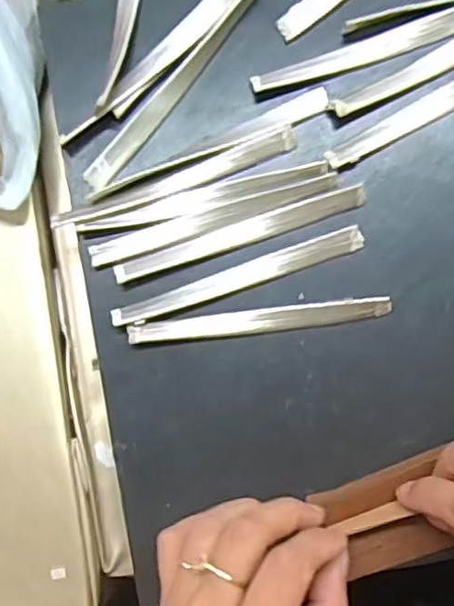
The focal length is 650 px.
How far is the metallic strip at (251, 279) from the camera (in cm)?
31.1
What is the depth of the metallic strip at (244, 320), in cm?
31.0
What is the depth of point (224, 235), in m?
0.31
